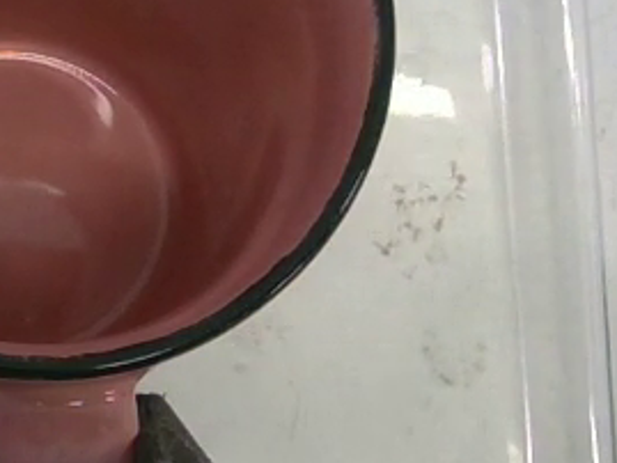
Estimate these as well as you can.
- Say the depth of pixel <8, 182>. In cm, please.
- roughly 16.1 cm
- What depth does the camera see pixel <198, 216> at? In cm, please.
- roughly 16.1 cm
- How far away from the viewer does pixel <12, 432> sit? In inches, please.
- roughly 4.7 in
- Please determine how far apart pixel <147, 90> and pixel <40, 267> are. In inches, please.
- roughly 1.4 in
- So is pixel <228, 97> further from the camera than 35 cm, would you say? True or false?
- false
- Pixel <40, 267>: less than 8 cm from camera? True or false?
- false
